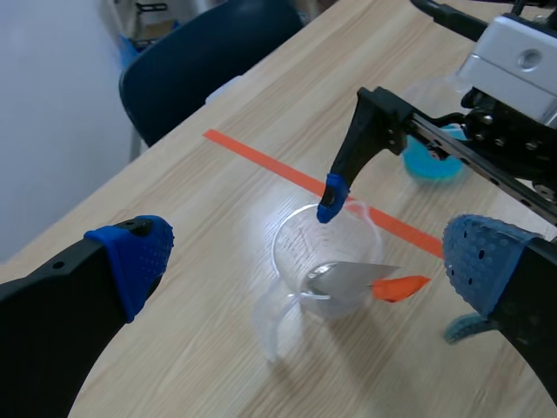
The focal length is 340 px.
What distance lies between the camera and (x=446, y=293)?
1.092ft

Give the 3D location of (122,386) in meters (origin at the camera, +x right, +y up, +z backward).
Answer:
(-0.159, -0.171, -0.340)

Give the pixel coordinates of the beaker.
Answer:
(287, 252)

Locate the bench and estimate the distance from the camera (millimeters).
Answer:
(192, 219), 454 millimeters

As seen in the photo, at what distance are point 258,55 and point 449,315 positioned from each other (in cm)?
63.1

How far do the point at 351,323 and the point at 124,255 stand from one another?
284 mm

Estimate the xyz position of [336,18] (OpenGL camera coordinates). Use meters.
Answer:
(0.115, 0.411, -0.707)

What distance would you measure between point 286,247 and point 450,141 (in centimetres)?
17.3

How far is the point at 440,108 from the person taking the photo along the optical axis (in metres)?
0.424

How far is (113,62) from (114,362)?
1780 mm

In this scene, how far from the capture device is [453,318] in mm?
318

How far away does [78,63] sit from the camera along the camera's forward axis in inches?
53.63

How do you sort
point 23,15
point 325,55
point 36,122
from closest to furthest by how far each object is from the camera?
point 325,55 < point 36,122 < point 23,15

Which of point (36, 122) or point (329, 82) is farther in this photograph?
point (36, 122)

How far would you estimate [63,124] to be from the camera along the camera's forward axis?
1129 millimetres

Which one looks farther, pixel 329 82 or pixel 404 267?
pixel 329 82

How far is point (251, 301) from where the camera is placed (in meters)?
0.368

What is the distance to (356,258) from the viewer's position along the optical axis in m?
0.359

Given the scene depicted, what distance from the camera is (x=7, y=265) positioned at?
1.538 ft
